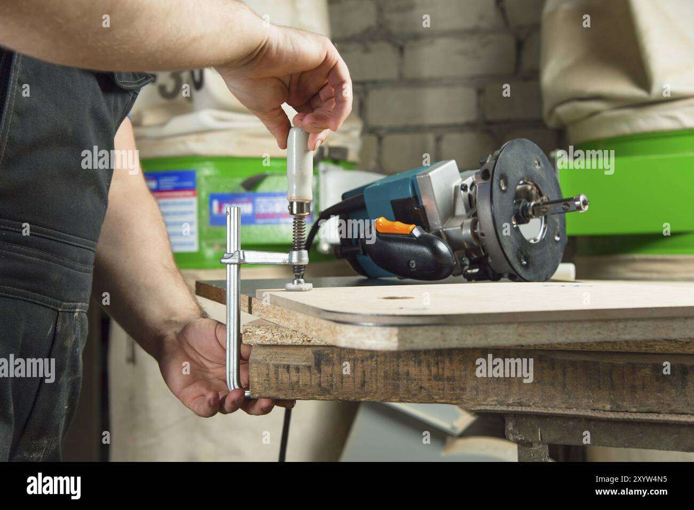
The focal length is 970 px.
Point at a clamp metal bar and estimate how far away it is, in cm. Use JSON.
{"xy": [233, 301], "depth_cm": 106.3}
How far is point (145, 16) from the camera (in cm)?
87.1
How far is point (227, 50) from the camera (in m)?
0.94
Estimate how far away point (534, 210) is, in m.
1.22
